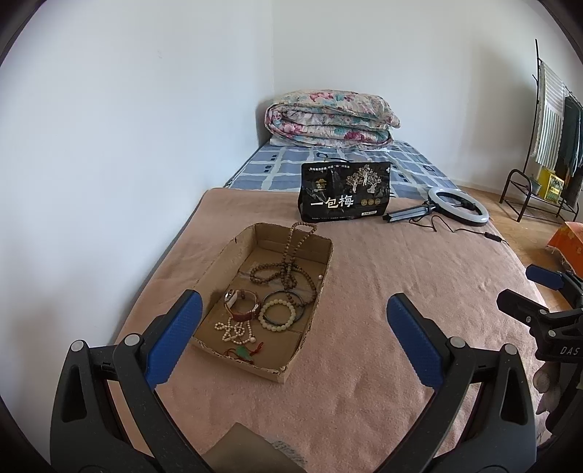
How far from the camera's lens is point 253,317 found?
32.3cm

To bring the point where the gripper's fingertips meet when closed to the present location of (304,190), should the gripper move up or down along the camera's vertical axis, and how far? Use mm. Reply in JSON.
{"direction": "up", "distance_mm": 125}

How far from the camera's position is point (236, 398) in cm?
22.7

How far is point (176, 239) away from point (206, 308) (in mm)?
265

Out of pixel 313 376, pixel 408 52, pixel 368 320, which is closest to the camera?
pixel 313 376

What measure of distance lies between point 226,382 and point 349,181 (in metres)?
0.482

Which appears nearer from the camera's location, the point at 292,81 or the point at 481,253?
the point at 481,253

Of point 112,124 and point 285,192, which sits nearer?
point 112,124

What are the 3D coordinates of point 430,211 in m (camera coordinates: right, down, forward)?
(0.413, -0.055, 0.582)

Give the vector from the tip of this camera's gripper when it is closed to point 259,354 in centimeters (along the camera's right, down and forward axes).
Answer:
(-4.6, 14.0, 14.7)

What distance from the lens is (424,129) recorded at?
1.416m

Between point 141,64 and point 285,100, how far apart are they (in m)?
0.861

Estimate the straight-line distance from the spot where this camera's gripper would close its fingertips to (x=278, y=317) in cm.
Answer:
22.8

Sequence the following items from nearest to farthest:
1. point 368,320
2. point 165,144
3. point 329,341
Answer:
1. point 329,341
2. point 368,320
3. point 165,144

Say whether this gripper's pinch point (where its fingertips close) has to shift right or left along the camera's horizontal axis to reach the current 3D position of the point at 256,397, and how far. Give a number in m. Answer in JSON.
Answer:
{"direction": "left", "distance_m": 0.047}

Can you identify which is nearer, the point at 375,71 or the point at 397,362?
the point at 397,362

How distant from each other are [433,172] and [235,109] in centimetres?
98.9

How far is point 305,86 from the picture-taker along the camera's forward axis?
54.12 inches

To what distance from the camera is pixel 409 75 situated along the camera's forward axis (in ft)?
3.932

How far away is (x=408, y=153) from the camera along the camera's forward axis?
1.204 metres

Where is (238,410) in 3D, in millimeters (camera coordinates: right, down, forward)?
(-69, 232, 212)

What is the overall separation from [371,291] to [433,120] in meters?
1.682

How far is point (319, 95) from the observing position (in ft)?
3.342

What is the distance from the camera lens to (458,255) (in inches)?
17.38

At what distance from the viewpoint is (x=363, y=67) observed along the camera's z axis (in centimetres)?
123.0

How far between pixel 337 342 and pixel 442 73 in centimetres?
192.4

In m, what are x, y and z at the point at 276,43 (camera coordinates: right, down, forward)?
(-0.111, -1.326, 1.195)
